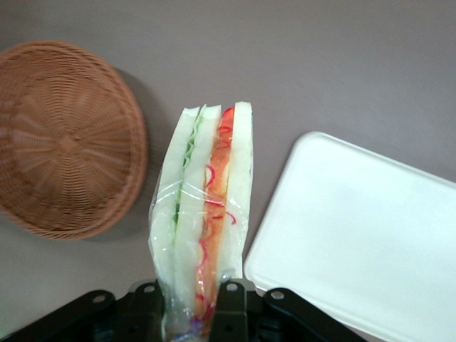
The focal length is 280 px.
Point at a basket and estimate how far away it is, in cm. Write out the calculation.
Pixel: (64, 139)
Endpoints: (74, 45), (74, 239)
Span in the image = 239 − 45 = 194 px
Actual span ≈ 28.3 cm
Depth = focal length × actual span / span in the image = 280 × 28.3 / 194 = 40.8 cm
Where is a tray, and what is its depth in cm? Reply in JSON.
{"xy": [363, 235], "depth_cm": 42.5}
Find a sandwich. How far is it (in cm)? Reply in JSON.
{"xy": [204, 206], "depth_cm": 13.6}
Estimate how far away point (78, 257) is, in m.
0.49
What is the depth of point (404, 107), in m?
0.39
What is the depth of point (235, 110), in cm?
18.3
